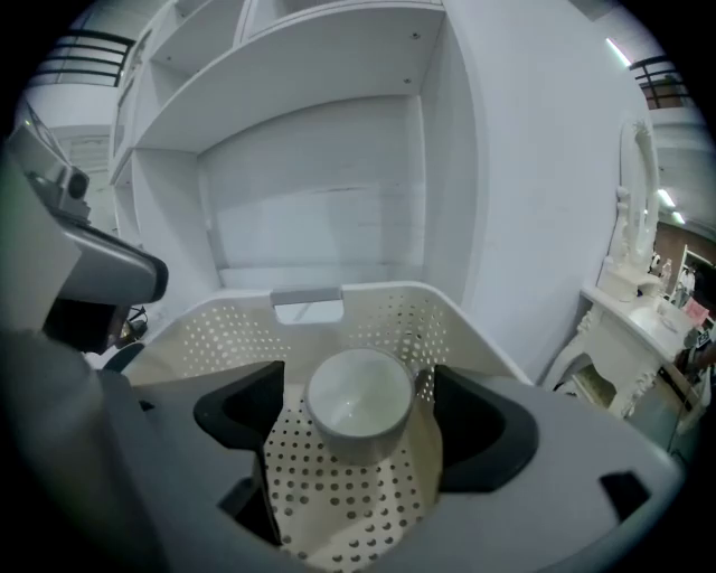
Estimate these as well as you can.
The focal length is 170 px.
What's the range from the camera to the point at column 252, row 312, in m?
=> Roughly 0.162 m
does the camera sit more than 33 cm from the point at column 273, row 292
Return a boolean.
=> False
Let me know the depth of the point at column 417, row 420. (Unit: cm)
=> Roughly 15.7 cm
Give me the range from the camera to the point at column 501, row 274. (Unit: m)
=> Roughly 0.175 m
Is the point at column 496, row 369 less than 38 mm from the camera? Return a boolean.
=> False
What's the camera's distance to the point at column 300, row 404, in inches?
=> Roughly 7.1 in
